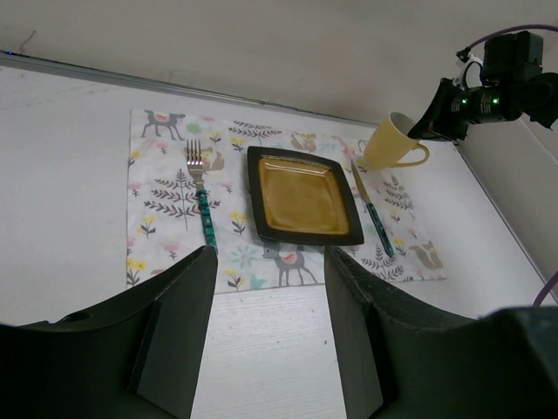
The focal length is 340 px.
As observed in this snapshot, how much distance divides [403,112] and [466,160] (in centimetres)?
23.6

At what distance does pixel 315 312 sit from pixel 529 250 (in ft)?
2.122

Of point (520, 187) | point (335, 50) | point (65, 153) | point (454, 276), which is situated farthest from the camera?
point (520, 187)

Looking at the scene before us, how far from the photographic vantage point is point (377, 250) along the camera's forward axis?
61.0 centimetres

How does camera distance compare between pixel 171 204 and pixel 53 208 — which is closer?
pixel 53 208

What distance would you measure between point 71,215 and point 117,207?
0.189 feet

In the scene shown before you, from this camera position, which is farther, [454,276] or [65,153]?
[454,276]

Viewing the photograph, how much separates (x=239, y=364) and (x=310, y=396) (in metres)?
0.100

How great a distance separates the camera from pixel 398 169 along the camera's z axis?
0.789m

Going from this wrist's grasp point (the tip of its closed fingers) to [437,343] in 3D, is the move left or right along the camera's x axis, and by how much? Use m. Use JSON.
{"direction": "right", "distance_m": 0.027}

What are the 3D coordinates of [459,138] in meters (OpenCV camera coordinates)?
(0.319, -0.137, 0.609)

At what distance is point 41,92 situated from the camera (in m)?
0.553

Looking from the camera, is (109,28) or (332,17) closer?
(109,28)

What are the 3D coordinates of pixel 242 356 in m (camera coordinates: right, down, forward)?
(-0.049, 0.178, 0.426)

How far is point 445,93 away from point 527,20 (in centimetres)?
38.4

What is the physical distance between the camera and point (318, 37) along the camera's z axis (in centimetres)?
67.9

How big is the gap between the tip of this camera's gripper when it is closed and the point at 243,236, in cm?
38.2

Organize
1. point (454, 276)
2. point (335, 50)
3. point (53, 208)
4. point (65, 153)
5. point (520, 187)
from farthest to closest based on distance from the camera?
point (520, 187) → point (335, 50) → point (454, 276) → point (65, 153) → point (53, 208)

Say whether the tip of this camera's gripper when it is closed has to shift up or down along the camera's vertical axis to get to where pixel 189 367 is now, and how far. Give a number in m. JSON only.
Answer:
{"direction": "down", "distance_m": 0.032}

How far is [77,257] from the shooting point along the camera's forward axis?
42.0cm

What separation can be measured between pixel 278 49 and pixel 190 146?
0.274m

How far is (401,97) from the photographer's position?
2.805 feet

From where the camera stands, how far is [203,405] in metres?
0.374

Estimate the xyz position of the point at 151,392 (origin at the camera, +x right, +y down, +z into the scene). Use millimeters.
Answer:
(-30, 41, 77)

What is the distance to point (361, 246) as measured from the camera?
23.65 inches

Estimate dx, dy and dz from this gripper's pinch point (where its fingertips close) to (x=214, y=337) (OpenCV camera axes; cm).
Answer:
(-7.9, 13.8, 27.7)

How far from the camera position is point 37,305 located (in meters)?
0.376
